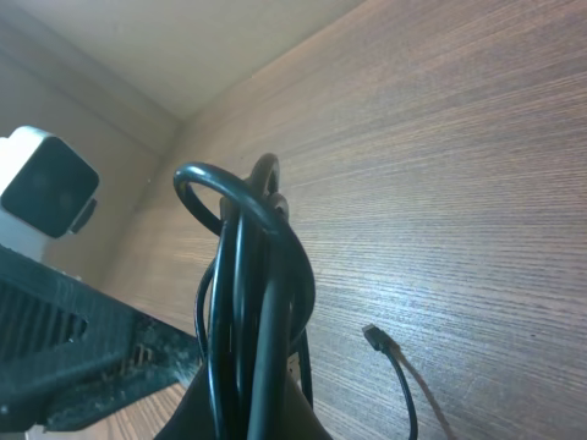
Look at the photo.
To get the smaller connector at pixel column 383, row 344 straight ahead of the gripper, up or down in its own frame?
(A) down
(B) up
(A)
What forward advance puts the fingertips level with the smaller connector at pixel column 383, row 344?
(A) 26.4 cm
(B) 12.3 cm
(B)
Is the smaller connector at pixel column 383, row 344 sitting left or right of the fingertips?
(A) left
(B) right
(B)
